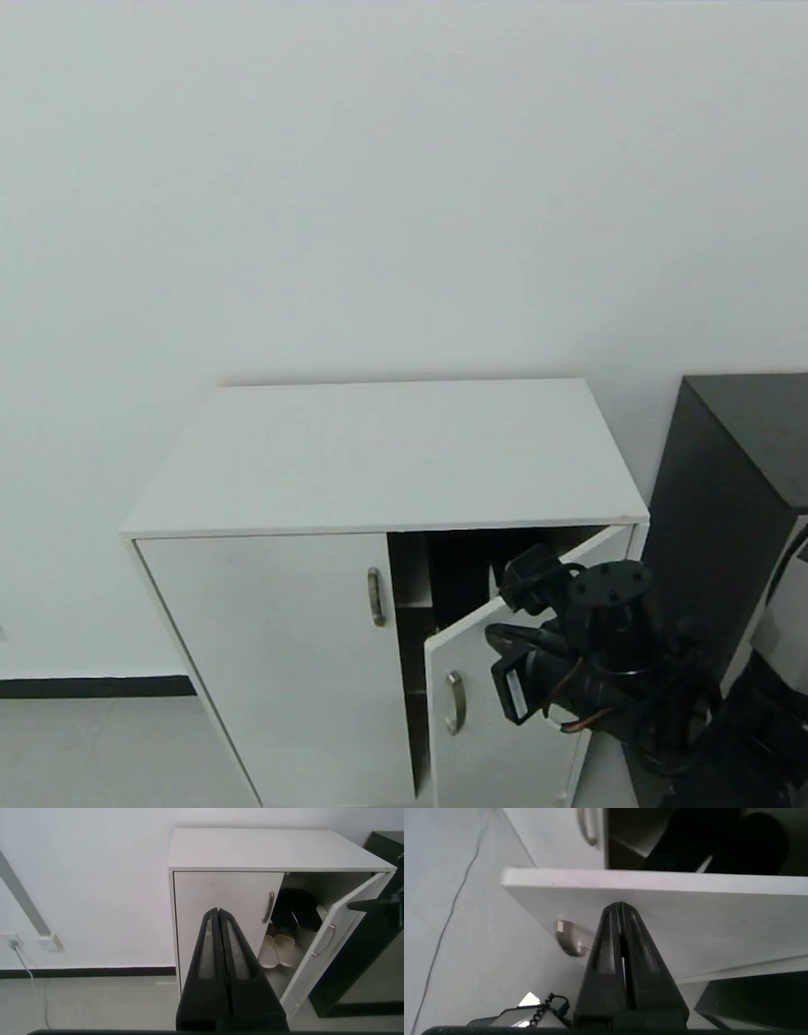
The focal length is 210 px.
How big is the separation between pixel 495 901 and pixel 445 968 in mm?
404

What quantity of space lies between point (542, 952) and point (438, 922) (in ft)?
1.98

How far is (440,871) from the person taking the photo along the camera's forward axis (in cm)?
117.8

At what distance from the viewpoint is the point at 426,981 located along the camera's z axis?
99.7 cm

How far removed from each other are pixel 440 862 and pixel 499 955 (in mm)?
697

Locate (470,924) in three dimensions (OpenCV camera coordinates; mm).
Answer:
(-700, 28, 1074)

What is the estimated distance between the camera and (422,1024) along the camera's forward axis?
0.93 meters

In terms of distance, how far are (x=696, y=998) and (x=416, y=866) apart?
167.1cm

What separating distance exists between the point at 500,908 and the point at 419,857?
63.8 cm

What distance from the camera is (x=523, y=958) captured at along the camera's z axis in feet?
3.29

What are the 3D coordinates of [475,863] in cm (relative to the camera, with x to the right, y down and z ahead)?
(-73.7, -32.0, 117.5)

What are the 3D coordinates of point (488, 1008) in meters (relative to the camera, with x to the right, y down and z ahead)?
(-0.534, 0.408, 0.940)

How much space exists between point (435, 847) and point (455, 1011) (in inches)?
37.66

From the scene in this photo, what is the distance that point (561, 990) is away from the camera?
951 millimetres

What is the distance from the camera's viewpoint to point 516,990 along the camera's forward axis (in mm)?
963

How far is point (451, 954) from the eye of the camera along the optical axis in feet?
3.40

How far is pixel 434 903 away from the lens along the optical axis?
112.1 cm

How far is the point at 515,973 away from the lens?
98.5 cm
